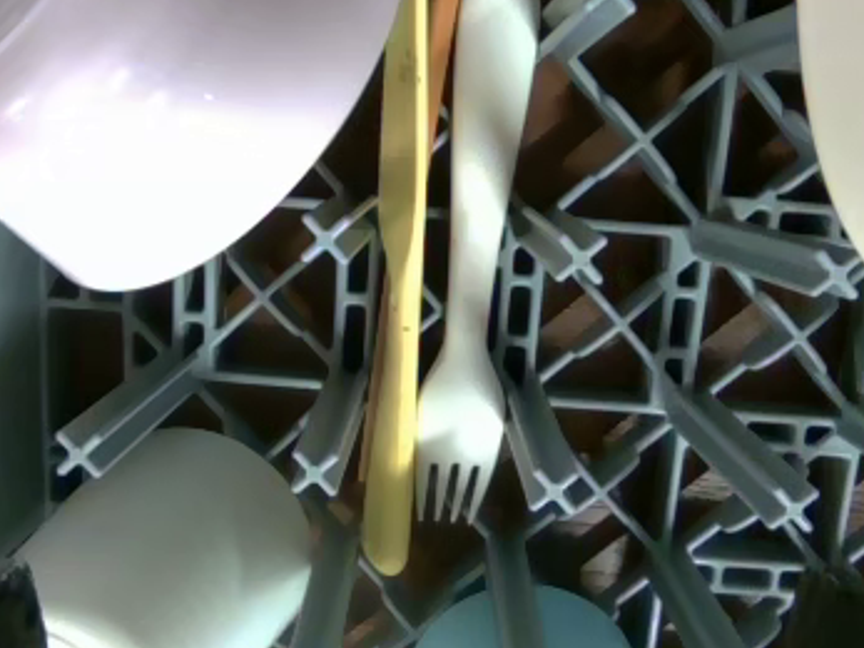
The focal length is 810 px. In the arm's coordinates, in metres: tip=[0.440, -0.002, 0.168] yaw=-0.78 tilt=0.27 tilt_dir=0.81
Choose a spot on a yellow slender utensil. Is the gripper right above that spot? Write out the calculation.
Yellow slender utensil: at (402, 265)
Where the gripper would land: (421, 356)
Error right in the picture ≈ -0.006 m
Error up in the picture ≈ 0.026 m
Picture right, in the arm's axes = (cos(yaw), sin(yaw)) = (cos(-0.78), sin(-0.78)) = (0.711, -0.703)
Picture up, in the arm's axes = (-sin(yaw), cos(yaw)) = (0.703, 0.711)
Move = error right · picture right + error up · picture up = -0.006 · (0.711, -0.703) + 0.026 · (0.703, 0.711) = (0.014, 0.023) m
Target = tip + move = (0.440, -0.002) + (0.014, 0.023) = (0.454, 0.021) m
Distance to move = √(0.014² + 0.023²) = 0.027 m
Lined up (within 0.02 m)? 0.027 ≥ 0.02, so no
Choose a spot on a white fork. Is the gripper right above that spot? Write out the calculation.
White fork: at (474, 287)
Where the gripper would land: (421, 356)
Error right in the picture ≈ 0.015 m
Error up in the picture ≈ 0.018 m
Picture right, in the arm's axes = (cos(yaw), sin(yaw)) = (cos(-0.78), sin(-0.78)) = (0.711, -0.703)
Picture up, in the arm's axes = (-sin(yaw), cos(yaw)) = (0.703, 0.711)
Move = error right · picture right + error up · picture up = 0.015 · (0.711, -0.703) + 0.018 · (0.703, 0.711) = (0.023, 0.002) m
Target = tip + move = (0.440, -0.002) + (0.023, 0.002) = (0.463, 0.000) m
Distance to move = √(0.023² + 0.002²) = 0.023 m
Lined up (within 0.02 m)? 0.023 ≥ 0.02, so no
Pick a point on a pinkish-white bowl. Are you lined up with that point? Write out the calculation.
Pinkish-white bowl: at (153, 73)
Where the gripper would land: (421, 356)
Error right in the picture ≈ -0.046 m
Error up in the picture ≈ 0.067 m
Picture right, in the arm's axes = (cos(yaw), sin(yaw)) = (cos(-0.78), sin(-0.78)) = (0.711, -0.703)
Picture up, in the arm's axes = (-sin(yaw), cos(yaw)) = (0.703, 0.711)
Move = error right · picture right + error up · picture up = -0.046 · (0.711, -0.703) + 0.067 · (0.703, 0.711) = (0.014, 0.080) m
Target = tip + move = (0.440, -0.002) + (0.014, 0.080) = (0.454, 0.078) m
Distance to move = √(0.014² + 0.080²) = 0.081 m
Lined up (within 0.02 m)? 0.081 ≥ 0.02, so no
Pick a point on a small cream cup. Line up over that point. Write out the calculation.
Small cream cup: at (163, 589)
Where the gripper would land: (421, 356)
Error right in the picture ≈ -0.060 m
Error up in the picture ≈ -0.047 m
Picture right, in the arm's axes = (cos(yaw), sin(yaw)) = (cos(-0.78), sin(-0.78)) = (0.711, -0.703)
Picture up, in the arm's axes = (-sin(yaw), cos(yaw)) = (0.703, 0.711)
Move = error right · picture right + error up · picture up = -0.060 · (0.711, -0.703) + (-0.047) · (0.703, 0.711) = (-0.076, 0.009) m
Target = tip + move = (0.440, -0.002) + (-0.076, 0.009) = (0.364, 0.007) m
Distance to move = √((-0.076)² + 0.009²) = 0.077 m
Lined up to begin with (within 0.02 m)? 0.077 ≥ 0.02, so no
